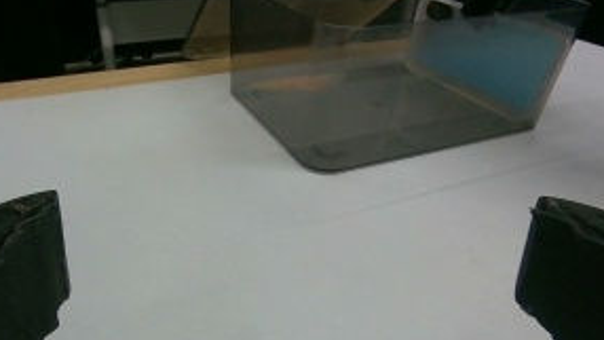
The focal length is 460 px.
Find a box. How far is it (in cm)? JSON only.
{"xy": [379, 79], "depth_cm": 28.3}
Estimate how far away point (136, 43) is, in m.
1.73
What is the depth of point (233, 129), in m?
0.36
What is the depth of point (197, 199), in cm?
28.7
